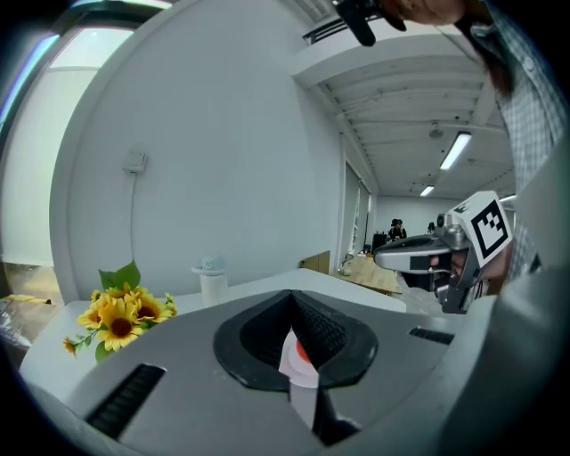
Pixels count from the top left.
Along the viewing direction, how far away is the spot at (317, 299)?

The depth is 90 millimeters.

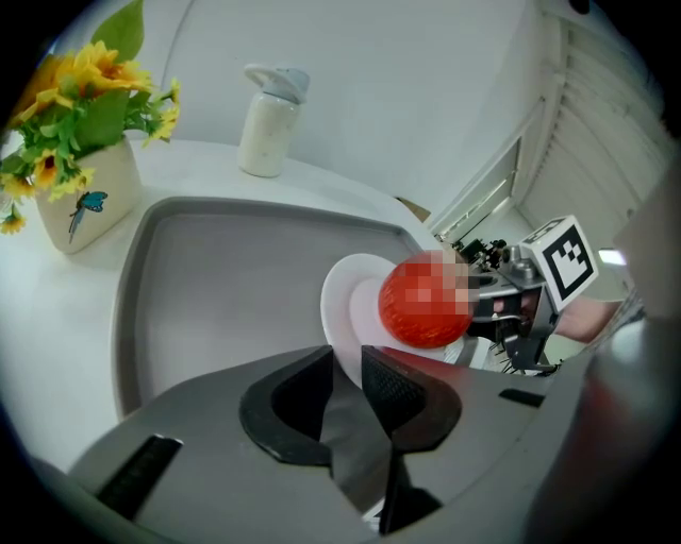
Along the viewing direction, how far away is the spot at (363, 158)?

The depth is 584 millimeters.

